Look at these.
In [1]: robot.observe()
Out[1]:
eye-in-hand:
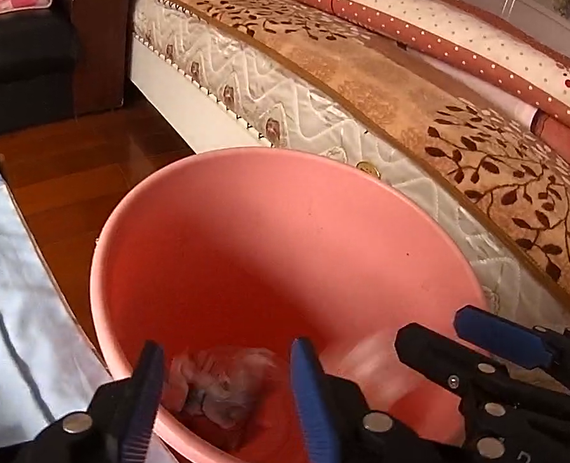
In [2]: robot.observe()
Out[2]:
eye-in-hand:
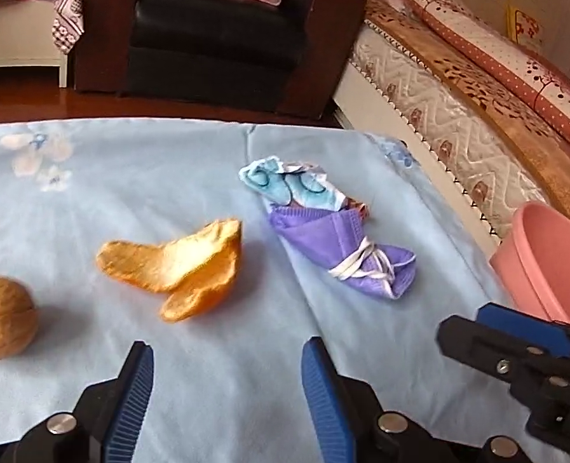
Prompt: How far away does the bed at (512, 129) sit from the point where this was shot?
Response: I'd say 71.9 centimeters.

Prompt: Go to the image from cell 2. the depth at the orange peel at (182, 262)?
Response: It's about 18.8 centimeters away.

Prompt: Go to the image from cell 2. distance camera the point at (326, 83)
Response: 134.7 centimeters.

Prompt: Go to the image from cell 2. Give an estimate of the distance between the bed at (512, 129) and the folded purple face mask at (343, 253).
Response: Around 71.5 centimeters.

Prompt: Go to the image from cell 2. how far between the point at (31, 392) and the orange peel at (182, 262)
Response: Around 9.6 centimeters, point to point.

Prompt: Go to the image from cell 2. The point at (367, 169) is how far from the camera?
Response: Depth: 32.1 centimeters.

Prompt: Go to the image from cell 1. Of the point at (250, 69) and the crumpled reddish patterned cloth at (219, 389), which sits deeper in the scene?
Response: It would be the point at (250, 69).

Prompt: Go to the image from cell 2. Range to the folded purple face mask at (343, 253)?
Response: Approximately 22.5 centimeters.

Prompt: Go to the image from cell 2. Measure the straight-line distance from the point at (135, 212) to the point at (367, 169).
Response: It's about 19.2 centimeters.

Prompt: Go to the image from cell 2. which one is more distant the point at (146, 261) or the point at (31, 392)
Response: The point at (146, 261) is the farther one.

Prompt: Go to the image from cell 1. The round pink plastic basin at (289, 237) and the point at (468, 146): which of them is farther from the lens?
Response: My answer is the point at (468, 146).

